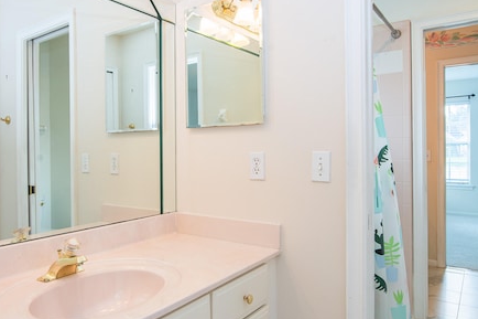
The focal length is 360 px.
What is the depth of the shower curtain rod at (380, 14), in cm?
254.1
